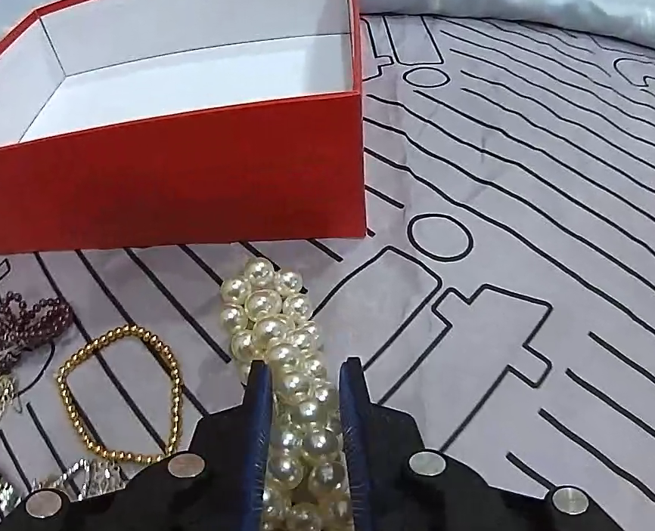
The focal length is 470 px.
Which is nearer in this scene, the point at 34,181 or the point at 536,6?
the point at 34,181

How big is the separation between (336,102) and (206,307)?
8.9cm

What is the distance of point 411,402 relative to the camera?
0.145 meters

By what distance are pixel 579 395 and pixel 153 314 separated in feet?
0.519

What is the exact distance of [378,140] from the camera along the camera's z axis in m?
0.218

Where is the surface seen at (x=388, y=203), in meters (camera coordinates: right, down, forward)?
(0.025, -0.026, 0.194)

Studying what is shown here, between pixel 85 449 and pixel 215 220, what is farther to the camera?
pixel 215 220

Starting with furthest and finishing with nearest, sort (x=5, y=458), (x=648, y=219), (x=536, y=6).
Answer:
(x=536, y=6), (x=648, y=219), (x=5, y=458)

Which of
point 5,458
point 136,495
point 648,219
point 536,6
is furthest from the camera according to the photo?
point 536,6

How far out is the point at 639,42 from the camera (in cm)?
26.8

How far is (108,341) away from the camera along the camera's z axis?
0.166 metres

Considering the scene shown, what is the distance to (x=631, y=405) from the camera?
13.3cm

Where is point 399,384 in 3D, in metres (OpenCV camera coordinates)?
(0.024, 0.039, 0.149)

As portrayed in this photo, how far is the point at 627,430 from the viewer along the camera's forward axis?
0.422 ft

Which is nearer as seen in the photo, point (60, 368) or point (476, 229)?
point (60, 368)

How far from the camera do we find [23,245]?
0.628 feet

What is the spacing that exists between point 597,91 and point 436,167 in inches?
5.24

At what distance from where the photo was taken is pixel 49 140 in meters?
0.139

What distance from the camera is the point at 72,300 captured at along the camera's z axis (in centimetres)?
17.9

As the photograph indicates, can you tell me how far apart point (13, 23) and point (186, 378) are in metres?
0.391

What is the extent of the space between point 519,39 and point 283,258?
22.9cm

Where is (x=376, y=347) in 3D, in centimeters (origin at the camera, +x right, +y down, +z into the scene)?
(1.7, 2.8, 15.7)

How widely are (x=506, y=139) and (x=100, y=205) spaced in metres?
0.187
